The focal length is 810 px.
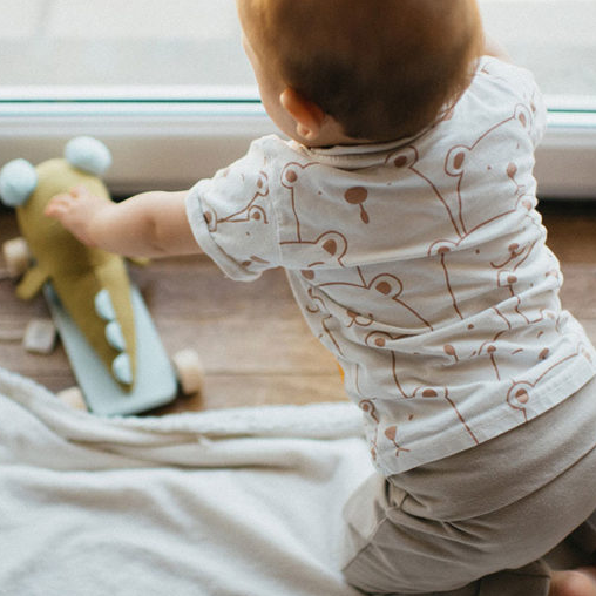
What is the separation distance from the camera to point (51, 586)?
87 centimetres

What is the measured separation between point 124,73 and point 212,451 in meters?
0.56

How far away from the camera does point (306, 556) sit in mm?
908

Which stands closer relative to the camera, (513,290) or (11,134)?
(513,290)

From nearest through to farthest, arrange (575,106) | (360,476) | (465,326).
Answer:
(465,326) → (360,476) → (575,106)

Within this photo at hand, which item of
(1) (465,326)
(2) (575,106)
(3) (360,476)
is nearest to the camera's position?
(1) (465,326)

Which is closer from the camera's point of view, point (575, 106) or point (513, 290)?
point (513, 290)

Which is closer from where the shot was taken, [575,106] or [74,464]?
[74,464]

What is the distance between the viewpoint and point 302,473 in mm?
992

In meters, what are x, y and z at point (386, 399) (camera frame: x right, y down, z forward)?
(0.08, 0.09, 0.75)

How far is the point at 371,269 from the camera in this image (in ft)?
2.33

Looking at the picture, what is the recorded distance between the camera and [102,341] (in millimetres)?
1043

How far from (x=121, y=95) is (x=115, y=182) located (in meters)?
0.13

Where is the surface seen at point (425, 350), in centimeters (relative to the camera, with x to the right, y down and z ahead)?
(11, 5, 70)

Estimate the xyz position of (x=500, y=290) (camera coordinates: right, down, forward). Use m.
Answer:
(0.18, -0.01, 0.71)

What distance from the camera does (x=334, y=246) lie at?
698 millimetres

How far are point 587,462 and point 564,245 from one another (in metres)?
0.57

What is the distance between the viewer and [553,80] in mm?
1195

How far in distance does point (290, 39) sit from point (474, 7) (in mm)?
143

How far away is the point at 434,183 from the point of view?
26.6 inches

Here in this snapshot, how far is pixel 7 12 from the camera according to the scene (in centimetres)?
111

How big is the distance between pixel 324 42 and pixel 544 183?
2.37 ft

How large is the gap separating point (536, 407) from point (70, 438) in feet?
1.83
